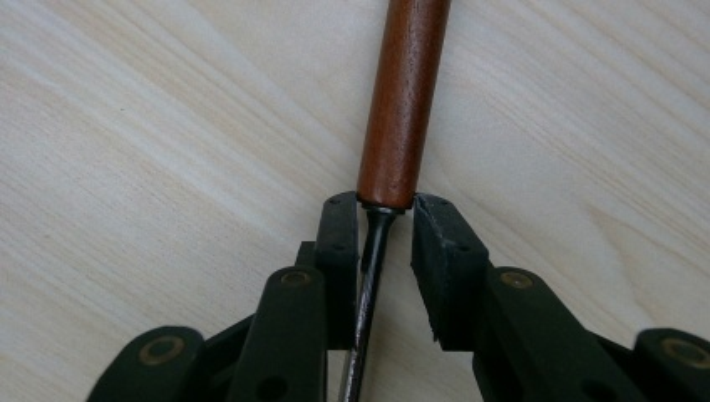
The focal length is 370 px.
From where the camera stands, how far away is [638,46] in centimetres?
12.3

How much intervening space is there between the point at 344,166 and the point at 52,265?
10.3cm

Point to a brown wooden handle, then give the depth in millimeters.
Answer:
(402, 101), 88 millimeters

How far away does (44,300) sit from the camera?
12.2 centimetres

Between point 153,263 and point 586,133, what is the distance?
6.06 inches

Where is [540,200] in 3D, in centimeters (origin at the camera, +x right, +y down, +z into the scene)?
(6.4, 0.0, 12.5)

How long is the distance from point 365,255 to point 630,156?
3.99 inches

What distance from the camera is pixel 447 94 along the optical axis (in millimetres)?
122

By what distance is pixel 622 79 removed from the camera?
0.404 ft

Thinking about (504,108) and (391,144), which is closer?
(391,144)

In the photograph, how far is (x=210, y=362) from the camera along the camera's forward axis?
60 mm

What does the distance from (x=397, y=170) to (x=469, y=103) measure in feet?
0.16

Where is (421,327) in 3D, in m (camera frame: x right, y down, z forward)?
(0.023, 0.044, 0.126)

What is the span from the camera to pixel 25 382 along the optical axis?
0.404 ft

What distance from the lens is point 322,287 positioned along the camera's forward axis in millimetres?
67

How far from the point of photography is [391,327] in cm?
12.6

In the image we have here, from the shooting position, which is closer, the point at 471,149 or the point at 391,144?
the point at 391,144
